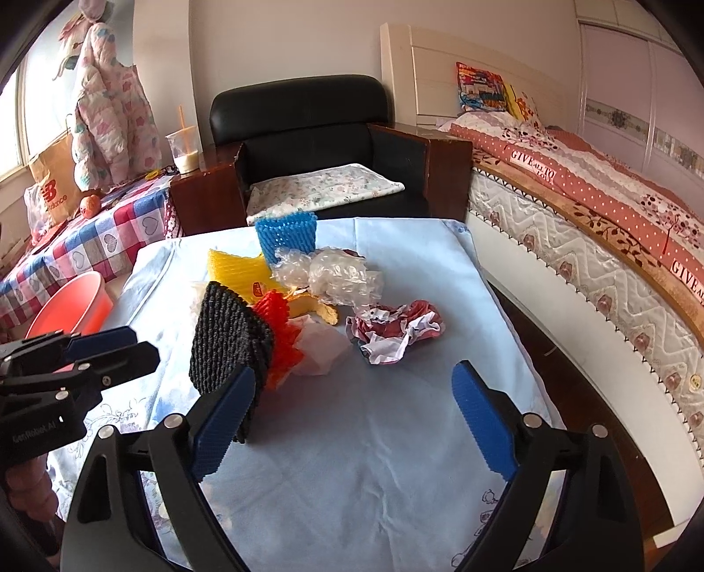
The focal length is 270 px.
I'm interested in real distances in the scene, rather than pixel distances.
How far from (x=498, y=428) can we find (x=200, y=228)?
0.739 meters

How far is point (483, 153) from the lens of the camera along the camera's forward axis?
813mm

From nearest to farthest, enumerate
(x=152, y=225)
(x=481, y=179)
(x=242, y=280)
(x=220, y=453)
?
1. (x=220, y=453)
2. (x=242, y=280)
3. (x=152, y=225)
4. (x=481, y=179)

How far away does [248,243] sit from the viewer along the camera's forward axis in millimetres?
375

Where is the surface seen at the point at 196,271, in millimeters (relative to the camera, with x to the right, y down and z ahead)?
(-225, -27, 342)

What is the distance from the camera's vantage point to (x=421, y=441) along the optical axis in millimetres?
170

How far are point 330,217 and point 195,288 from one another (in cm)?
55.0

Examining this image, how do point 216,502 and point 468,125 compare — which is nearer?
point 216,502

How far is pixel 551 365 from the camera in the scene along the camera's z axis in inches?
27.32

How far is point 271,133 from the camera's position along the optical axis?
960 mm

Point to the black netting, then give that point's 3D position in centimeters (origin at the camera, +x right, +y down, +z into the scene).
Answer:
(229, 343), at (-8.2, 3.6, 16.5)

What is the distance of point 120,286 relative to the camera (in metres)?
0.631

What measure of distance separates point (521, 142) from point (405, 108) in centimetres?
65.7

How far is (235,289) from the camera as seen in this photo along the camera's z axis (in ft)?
0.807

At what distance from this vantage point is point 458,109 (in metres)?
1.182

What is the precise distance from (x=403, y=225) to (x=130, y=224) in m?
0.714

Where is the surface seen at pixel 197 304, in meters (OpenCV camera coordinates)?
(-0.140, 0.013, 0.217)

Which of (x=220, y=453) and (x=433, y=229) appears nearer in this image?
(x=220, y=453)
